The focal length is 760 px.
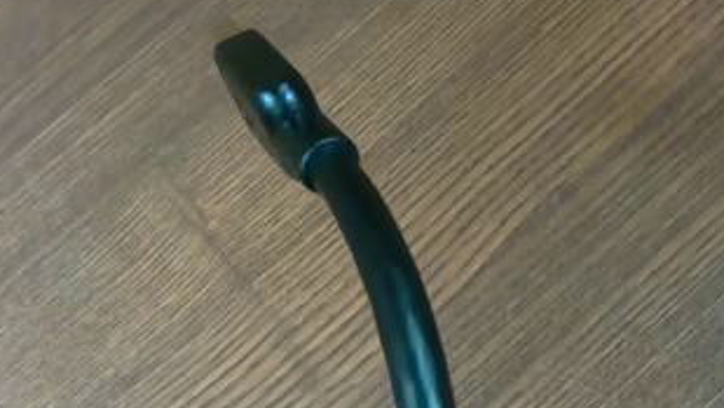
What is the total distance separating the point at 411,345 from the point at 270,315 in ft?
0.45

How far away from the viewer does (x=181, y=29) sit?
0.905 ft

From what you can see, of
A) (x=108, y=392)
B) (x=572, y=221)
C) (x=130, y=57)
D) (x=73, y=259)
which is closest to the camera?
(x=572, y=221)

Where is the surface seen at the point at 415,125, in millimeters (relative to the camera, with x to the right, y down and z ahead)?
(17, -23, 229)

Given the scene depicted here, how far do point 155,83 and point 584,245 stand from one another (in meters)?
0.15

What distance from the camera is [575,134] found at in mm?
211

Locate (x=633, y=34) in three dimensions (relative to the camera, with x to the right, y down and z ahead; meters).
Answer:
(0.080, -0.050, 0.219)

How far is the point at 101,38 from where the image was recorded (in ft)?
0.94

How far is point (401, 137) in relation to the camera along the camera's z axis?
0.749 ft

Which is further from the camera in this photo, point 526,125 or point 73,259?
point 73,259

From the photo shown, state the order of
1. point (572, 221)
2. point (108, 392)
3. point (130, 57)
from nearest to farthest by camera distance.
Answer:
1. point (572, 221)
2. point (108, 392)
3. point (130, 57)

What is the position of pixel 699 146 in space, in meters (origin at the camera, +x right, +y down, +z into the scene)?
(0.091, -0.016, 0.198)

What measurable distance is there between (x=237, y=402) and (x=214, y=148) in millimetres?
83

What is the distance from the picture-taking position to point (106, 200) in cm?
25.2

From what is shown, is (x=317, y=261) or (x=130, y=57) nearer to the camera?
(x=317, y=261)

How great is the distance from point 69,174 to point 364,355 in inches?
4.85

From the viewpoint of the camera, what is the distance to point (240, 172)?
0.790ft

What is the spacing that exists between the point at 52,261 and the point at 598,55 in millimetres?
178

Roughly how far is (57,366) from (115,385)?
2.2cm

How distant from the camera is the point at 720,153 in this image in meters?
0.20

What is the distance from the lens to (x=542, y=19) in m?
0.23

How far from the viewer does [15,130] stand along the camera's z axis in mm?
278

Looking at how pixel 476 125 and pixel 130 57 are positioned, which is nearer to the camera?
pixel 476 125
